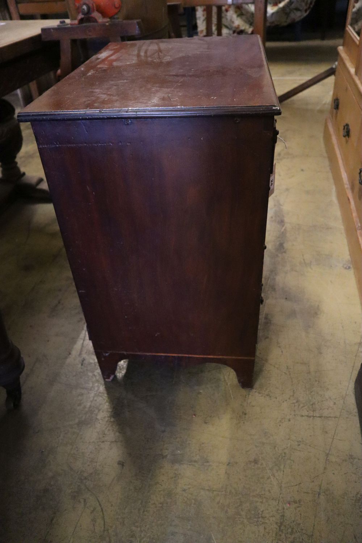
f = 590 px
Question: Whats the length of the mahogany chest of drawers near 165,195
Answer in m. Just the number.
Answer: 0.7

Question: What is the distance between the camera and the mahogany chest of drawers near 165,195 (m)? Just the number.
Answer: 1.3

